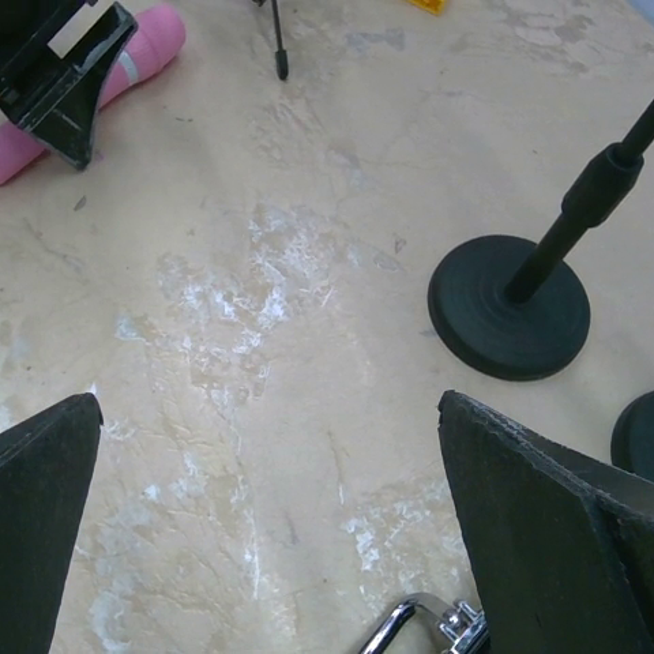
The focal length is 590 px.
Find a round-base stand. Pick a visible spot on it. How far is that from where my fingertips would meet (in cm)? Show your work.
Where the fingertips would meet: pixel (265, 440), depth ≈ 14.8 cm
Round-base stand: pixel (515, 341), depth ≈ 38.7 cm
Forward = object depth − fingertip depth = 38.7 − 14.8 = 23.9 cm
Right of the fingertips ≈ 16.1 cm
Down from the fingertips ≈ -2.2 cm
Total distance = √(forward² + right² + down²) = √(23.9² + 16.1² + (-2.2)²) = 28.9 cm
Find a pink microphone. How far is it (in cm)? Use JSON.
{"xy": [7, 150], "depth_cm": 42.5}
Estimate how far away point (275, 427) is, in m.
0.37
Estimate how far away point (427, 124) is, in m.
0.49
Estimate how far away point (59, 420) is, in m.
0.12
